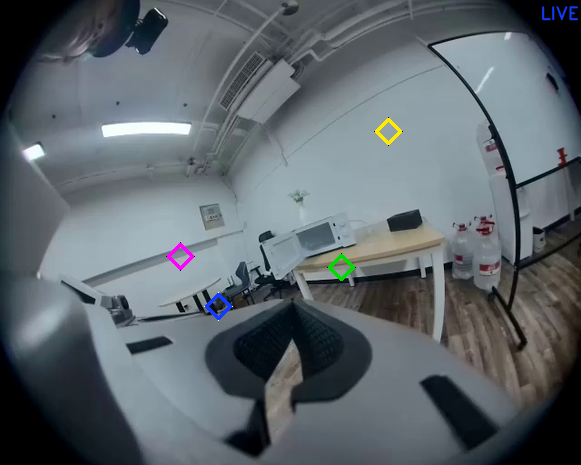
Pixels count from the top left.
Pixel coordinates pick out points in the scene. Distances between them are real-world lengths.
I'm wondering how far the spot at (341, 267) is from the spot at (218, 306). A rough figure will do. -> 2.8 metres.
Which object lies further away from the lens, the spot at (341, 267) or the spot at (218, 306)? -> The spot at (218, 306).
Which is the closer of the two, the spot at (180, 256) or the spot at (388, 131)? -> The spot at (388, 131).
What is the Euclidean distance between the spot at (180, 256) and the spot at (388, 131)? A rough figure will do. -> 3.8 metres.
